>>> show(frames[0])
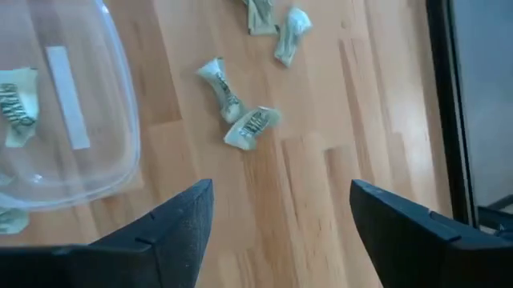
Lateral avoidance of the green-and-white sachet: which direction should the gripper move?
right
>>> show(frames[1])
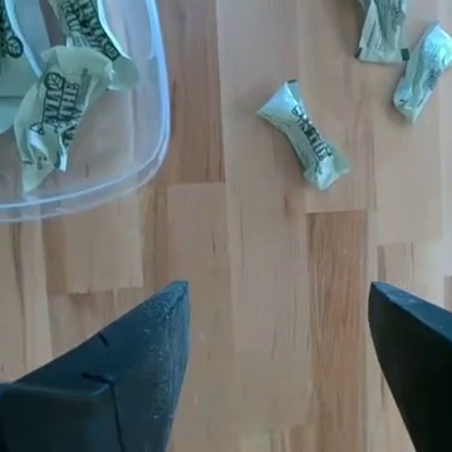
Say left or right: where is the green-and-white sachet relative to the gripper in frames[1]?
right
